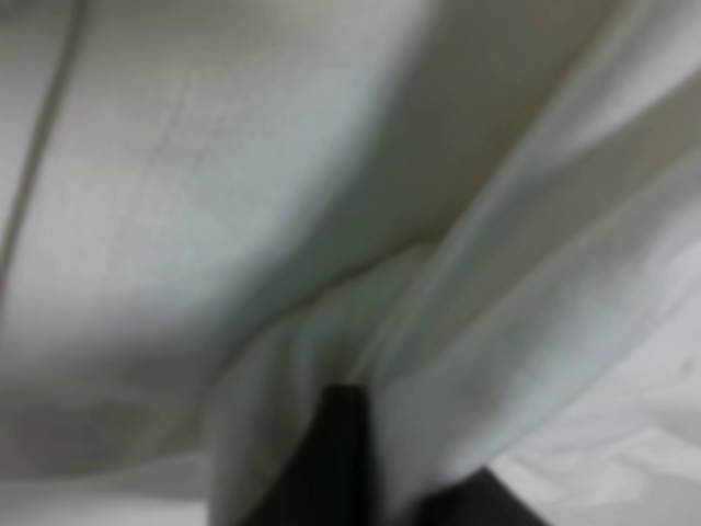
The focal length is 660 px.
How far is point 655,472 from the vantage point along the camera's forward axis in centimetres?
10.1

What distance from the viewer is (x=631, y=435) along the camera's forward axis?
107 mm

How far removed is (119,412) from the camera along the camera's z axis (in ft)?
0.367

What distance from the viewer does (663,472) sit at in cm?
9.9

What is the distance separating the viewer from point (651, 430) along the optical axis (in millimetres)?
101
